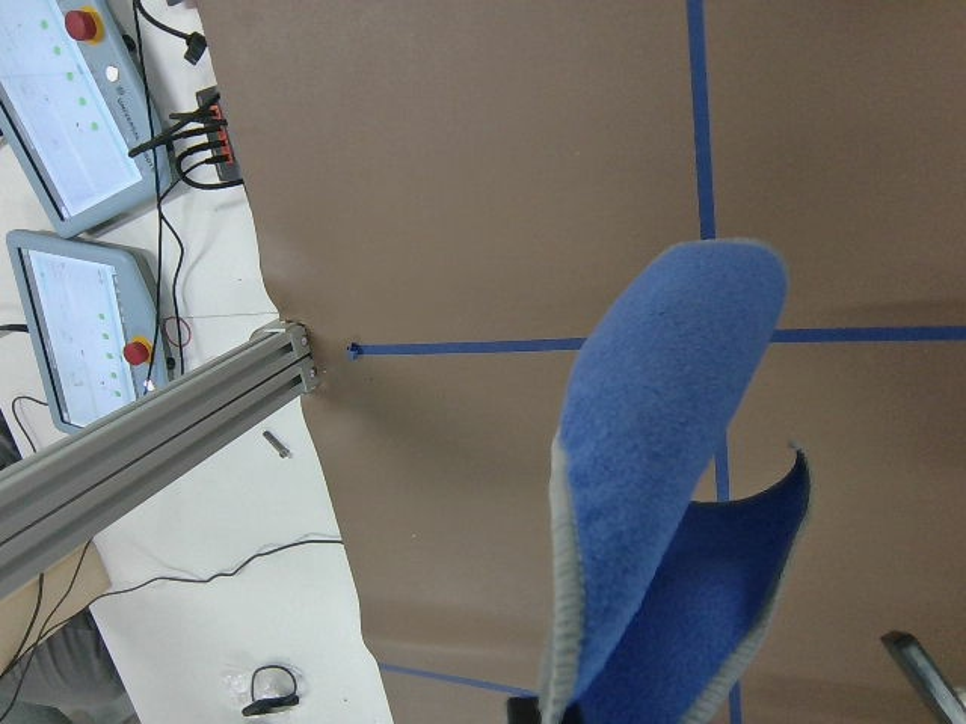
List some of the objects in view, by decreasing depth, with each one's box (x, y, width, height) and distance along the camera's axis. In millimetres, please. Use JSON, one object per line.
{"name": "black power strip", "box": [196, 86, 46, 97], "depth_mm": 728}
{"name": "black cable", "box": [169, 94, 51, 31], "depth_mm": 683}
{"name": "black cable", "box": [133, 0, 74, 65], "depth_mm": 641}
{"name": "metal bar", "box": [0, 324, 317, 272], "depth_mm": 441}

